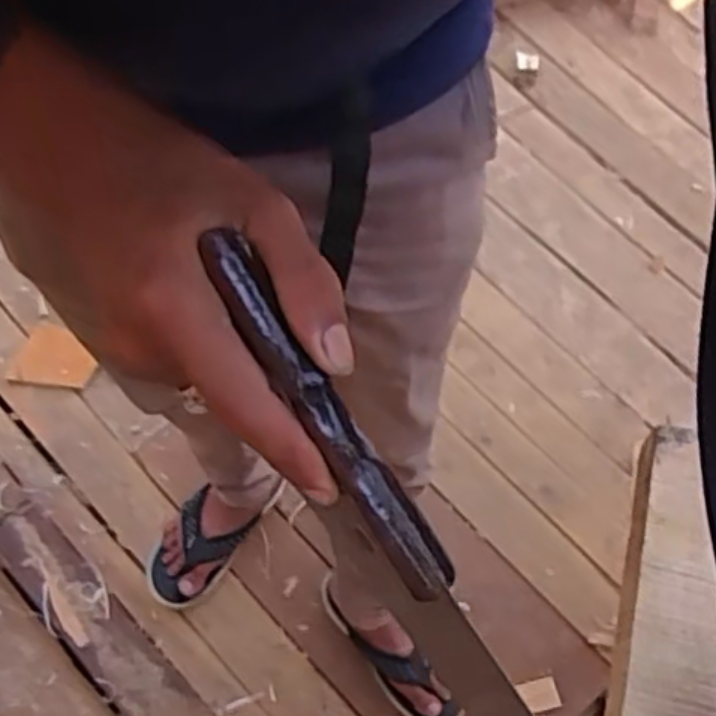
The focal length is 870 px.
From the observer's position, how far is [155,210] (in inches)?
11.23

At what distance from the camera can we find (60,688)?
3.608 feet

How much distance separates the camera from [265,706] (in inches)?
43.36

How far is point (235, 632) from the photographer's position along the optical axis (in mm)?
1147

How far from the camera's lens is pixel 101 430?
1.30 metres

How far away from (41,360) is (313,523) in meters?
0.50

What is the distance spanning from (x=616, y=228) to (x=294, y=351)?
1.34 metres

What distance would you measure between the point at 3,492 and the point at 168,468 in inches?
9.43

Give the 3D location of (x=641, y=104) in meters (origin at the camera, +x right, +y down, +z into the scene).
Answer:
(0.511, -0.438, 1.681)

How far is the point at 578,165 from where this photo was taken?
5.276 feet

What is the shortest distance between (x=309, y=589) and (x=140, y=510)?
27.7cm

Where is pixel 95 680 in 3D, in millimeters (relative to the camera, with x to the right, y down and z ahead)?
(-359, 441, 1117)

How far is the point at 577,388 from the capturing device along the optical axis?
137.6cm

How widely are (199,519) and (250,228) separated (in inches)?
37.23

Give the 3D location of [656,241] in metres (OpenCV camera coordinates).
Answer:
(0.501, -0.181, 1.522)

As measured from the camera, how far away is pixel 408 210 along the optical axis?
61.4cm

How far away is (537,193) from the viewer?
1562 mm
